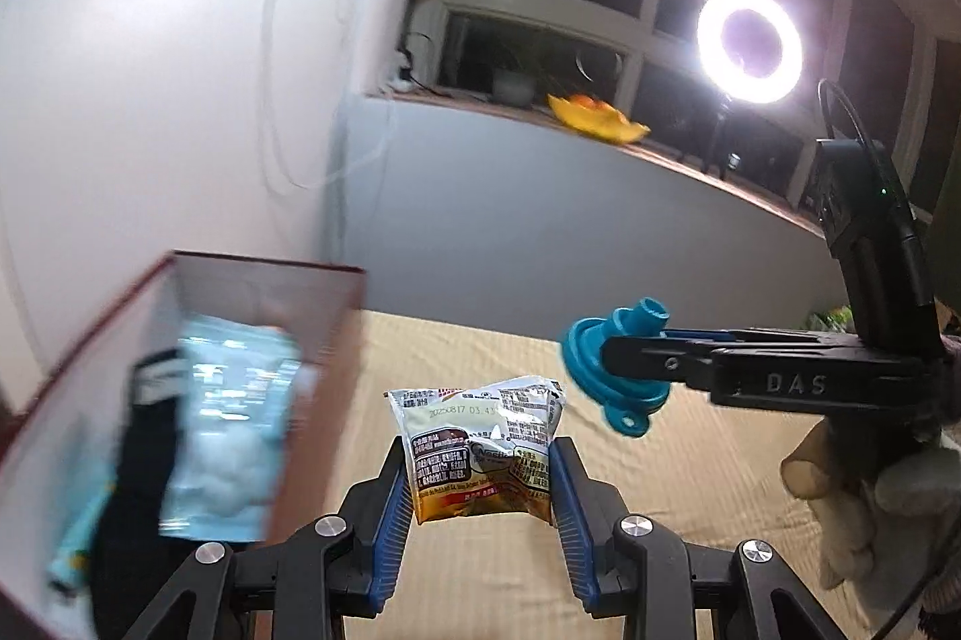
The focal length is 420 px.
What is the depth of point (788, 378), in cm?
11.2
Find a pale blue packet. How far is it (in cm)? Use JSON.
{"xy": [235, 408], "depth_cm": 18.7}
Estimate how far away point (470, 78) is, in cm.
119.7
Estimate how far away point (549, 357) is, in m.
0.423
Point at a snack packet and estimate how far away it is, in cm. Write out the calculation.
Location: (478, 444)
Edges: (405, 449), (547, 449)
Apparent size = 547 − 405 = 142 px
Physical size ≈ 3.9 cm
Distance from the camera = focal length × physical size ÷ apparent size = 420 × 3.9 ÷ 142 = 11.5 cm
